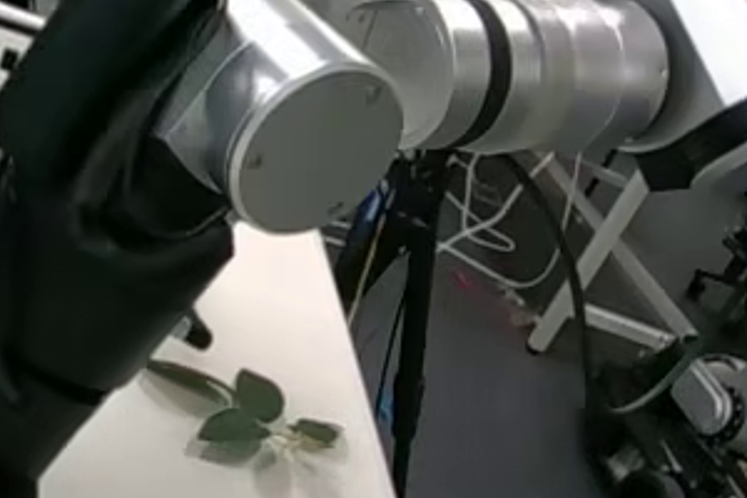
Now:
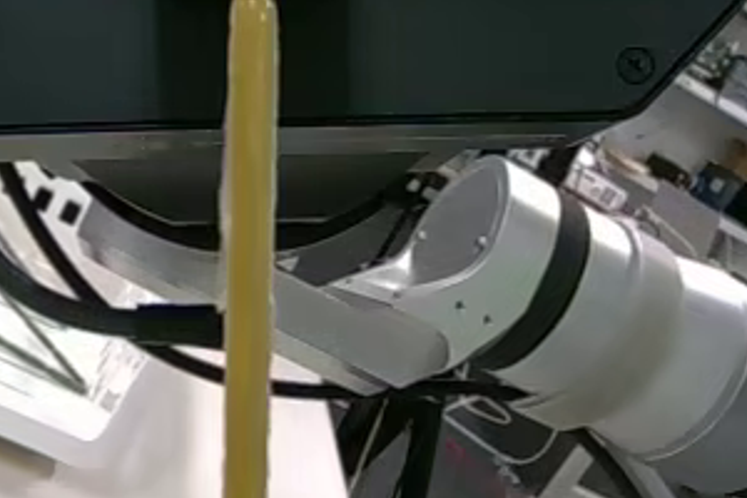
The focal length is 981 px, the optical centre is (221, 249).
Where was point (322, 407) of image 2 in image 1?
[315, 237]
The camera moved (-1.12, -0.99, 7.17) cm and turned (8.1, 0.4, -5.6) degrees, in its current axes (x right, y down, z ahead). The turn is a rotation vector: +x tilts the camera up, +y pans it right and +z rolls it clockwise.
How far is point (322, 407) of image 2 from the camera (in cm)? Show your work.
Match in image 1: (315, 237)
Lens distortion: small
Corrected for the turn = (315, 237) rotated by (-8.1, -0.4, 5.6) degrees = (303, 385)
Shift in y = 385 − 407 = -22 px
Pixels from centre = 385 − 249 = 136 px
Depth = (focal length × move down − pixels from centre × move ahead) / shift = (981 × (-0.99) − 136 × 7.17) / (-22) = (-971.19 − 975.12) / (-22) = -1946.31 / (-22) = 88.5 cm
